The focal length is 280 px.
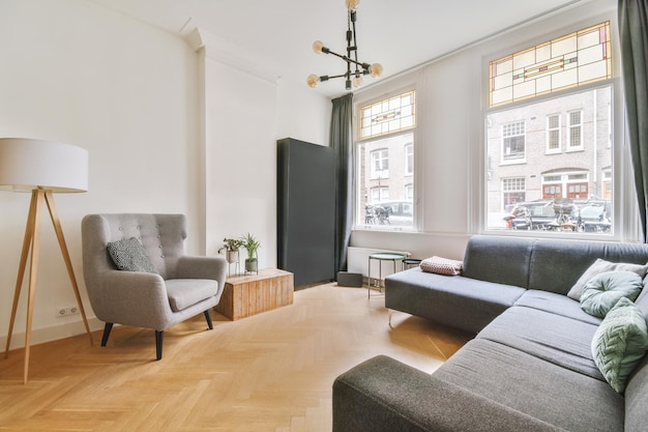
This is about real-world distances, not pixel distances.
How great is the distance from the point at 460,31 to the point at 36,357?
4716mm

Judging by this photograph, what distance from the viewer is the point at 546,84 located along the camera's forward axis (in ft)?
9.41

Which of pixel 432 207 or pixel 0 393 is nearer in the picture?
pixel 0 393

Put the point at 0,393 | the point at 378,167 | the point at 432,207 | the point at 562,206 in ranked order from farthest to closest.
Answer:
the point at 378,167 > the point at 432,207 > the point at 562,206 > the point at 0,393

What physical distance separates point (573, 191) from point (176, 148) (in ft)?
13.2

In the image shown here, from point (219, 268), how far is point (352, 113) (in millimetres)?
3125

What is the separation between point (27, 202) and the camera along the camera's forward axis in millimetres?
2287

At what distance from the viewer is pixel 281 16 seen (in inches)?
109

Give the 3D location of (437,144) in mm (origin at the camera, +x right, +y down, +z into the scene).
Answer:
(1422, -896, 3559)

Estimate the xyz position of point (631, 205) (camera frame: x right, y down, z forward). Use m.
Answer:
(2.58, -0.09, 2.37)

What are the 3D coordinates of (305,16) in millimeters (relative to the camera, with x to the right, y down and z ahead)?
(-176, -1938, 2752)

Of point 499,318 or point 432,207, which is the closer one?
point 499,318

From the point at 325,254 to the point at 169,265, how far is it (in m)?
2.11

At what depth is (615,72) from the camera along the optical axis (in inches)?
96.6

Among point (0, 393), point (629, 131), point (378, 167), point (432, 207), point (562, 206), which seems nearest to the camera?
point (0, 393)

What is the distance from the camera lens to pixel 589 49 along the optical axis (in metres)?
2.62

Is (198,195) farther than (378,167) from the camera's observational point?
No

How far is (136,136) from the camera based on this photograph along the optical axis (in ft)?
9.20

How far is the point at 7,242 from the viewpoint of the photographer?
2.22 meters

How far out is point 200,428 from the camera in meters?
1.42

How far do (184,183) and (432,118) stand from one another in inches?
121

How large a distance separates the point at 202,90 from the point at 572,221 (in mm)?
4043

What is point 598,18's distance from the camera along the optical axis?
8.34 feet
